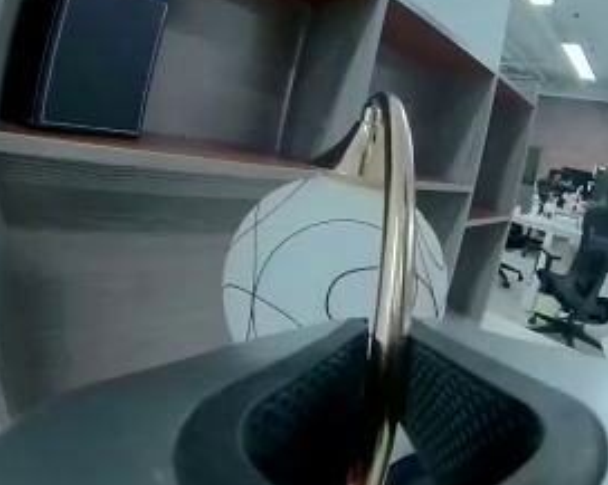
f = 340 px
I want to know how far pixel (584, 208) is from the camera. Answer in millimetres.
It's about 2110 millimetres away.
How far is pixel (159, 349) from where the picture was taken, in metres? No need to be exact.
It's roughly 0.45 metres from the lens.
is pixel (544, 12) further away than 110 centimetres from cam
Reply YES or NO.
YES
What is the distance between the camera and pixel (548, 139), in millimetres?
3733 millimetres.
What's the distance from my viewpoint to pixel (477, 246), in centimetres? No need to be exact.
Estimated at 77 centimetres.
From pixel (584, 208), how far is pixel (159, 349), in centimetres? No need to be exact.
I get 292 centimetres.
